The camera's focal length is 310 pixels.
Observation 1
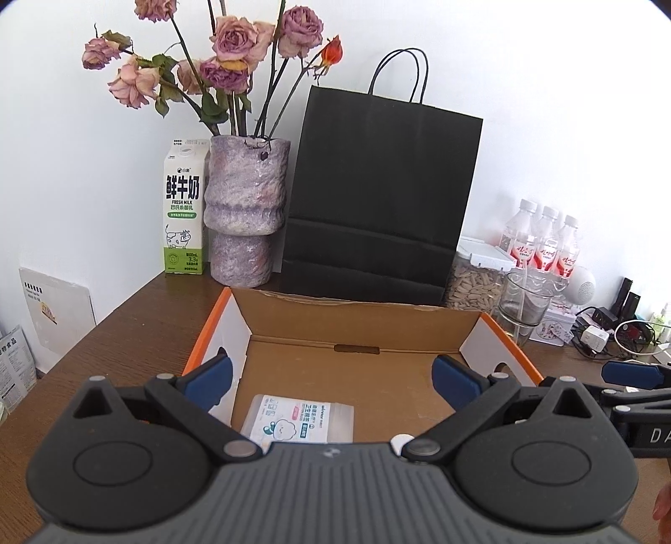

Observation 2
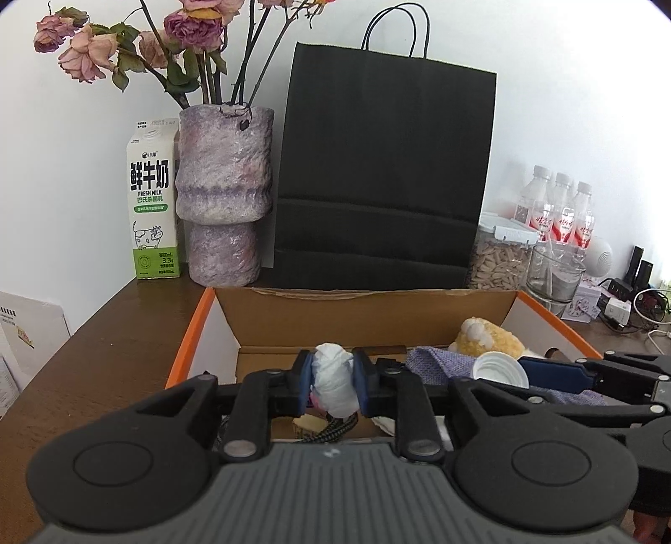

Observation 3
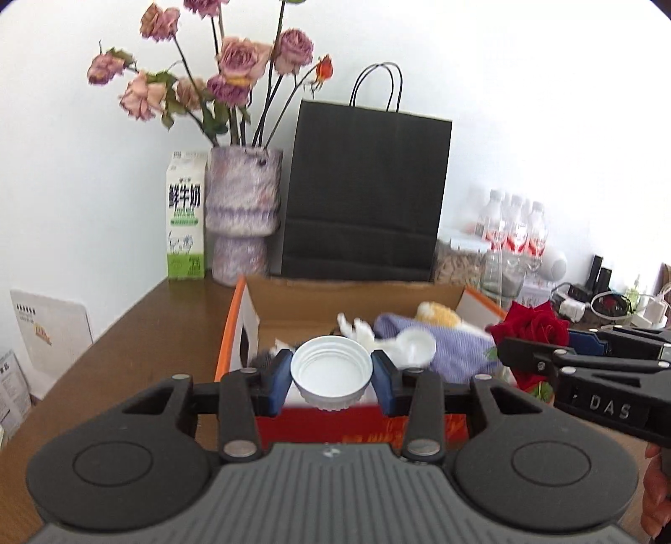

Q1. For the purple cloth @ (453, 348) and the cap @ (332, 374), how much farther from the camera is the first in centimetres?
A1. 15.7 centimetres

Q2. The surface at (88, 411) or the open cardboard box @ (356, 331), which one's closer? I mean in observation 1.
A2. the surface at (88, 411)

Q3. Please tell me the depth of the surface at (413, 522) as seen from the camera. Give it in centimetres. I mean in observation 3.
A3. 3.8 centimetres

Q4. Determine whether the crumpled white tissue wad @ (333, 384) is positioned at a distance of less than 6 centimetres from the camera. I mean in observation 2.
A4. no

